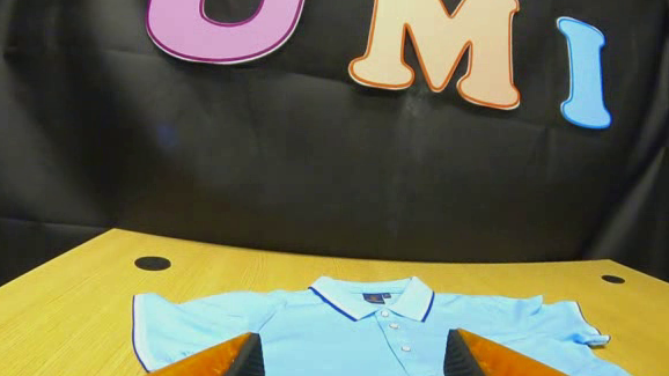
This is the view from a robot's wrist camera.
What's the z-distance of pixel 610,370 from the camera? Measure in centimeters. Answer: 25.2 centimeters
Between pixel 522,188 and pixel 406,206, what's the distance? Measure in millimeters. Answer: 238 millimeters
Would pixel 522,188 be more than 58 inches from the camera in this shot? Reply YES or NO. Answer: NO
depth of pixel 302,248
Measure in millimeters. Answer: 648 millimeters
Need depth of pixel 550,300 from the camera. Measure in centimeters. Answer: 48.7 centimeters
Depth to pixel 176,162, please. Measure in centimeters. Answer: 59.6 centimeters
